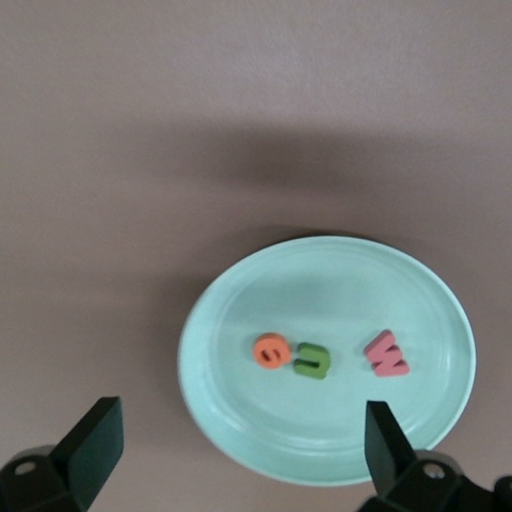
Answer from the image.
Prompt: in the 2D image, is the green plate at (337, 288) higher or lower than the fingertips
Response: higher

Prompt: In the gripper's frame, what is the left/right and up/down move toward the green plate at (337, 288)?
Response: 5.4 centimetres to the right, 2.6 centimetres up

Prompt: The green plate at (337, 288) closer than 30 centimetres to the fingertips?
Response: yep

